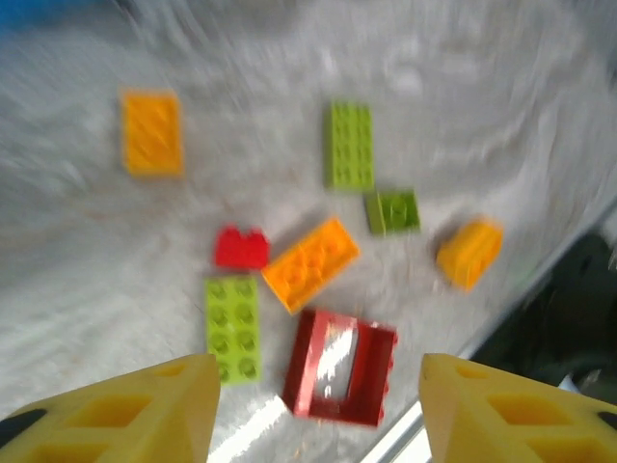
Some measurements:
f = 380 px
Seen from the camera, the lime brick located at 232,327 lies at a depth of 22.9 cm.
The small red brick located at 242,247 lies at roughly 22.6 cm from the camera.
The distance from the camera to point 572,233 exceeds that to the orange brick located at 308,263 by 10.4 cm.
